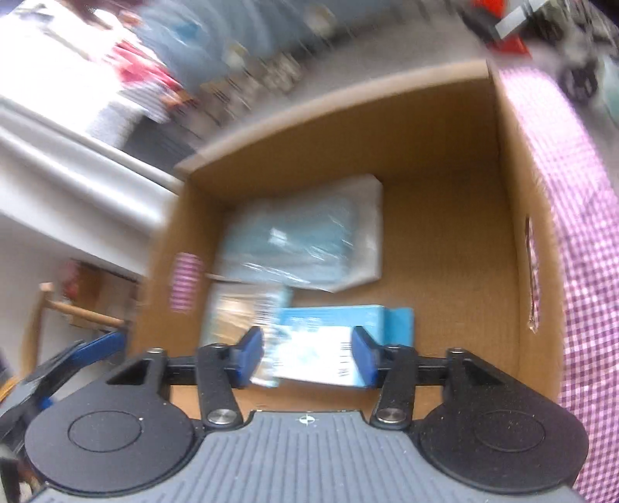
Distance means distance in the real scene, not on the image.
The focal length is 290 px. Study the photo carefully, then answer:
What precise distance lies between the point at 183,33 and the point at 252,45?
1.359 feet

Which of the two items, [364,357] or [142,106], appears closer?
[364,357]

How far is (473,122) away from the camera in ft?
0.560

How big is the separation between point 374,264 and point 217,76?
1750 millimetres

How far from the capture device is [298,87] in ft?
4.148

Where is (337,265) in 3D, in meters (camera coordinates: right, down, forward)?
(0.026, 0.004, 0.260)

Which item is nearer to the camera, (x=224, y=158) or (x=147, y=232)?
(x=224, y=158)

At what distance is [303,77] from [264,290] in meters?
1.391

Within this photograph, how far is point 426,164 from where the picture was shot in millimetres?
227

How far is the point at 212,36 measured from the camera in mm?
1153

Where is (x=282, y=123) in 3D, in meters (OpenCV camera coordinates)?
(-0.022, -0.119, 0.227)

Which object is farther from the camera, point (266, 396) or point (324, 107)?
point (266, 396)

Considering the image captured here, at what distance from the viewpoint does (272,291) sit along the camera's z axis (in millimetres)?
290

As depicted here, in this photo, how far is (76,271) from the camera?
101.3 cm

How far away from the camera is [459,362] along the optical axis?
0.082 m

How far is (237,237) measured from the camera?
347 mm

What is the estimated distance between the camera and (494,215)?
20.3 cm

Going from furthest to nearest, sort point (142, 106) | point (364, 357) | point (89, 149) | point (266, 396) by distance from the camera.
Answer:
point (142, 106) > point (89, 149) > point (266, 396) > point (364, 357)

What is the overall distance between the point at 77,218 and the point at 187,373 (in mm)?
1143

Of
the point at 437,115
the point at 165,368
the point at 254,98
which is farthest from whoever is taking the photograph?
the point at 254,98

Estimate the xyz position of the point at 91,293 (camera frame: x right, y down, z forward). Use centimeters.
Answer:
(-100.0, 14.8, 103.9)

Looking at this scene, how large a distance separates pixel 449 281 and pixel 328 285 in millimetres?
106

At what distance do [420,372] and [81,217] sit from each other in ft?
3.945
